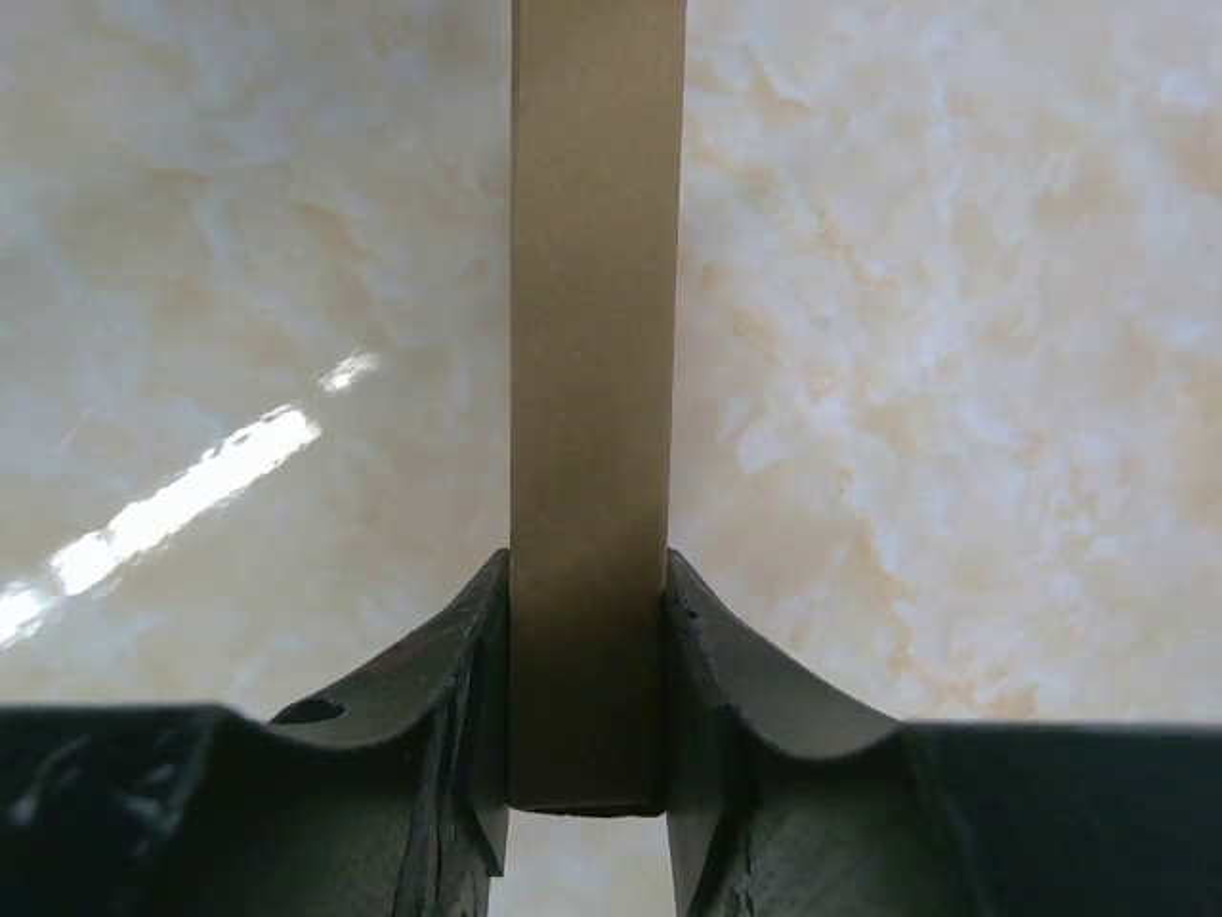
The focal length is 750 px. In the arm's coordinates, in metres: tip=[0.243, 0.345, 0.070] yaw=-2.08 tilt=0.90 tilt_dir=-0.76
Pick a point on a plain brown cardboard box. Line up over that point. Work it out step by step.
Plain brown cardboard box: at (596, 62)
Going straight down, the gripper lands at: (531, 536)
Gap right in the image ≈ -0.012 m (measured parallel to the ground, though from here the point appears right of the landing spot)
Gap up in the image ≈ 0.078 m
Image right, in the arm's axes = (cos(yaw), sin(yaw)) = (cos(-2.08), sin(-2.08)) = (-0.487, -0.873)
Image up, in the arm's axes = (-sin(yaw), cos(yaw)) = (0.873, -0.487)
Move = gap right * image right + gap up * image up = -0.012 * (-0.487, -0.873) + 0.078 * (0.873, -0.487) = (0.074, -0.028) m
Target = tip + move = (0.243, 0.345) + (0.074, -0.028) = (0.317, 0.317) m
Distance to move = sqrt(0.074^2 + (-0.028)^2) = 0.079 m
Lined up before the move (within 0.02 m)? 0.079 >= 0.02, so no
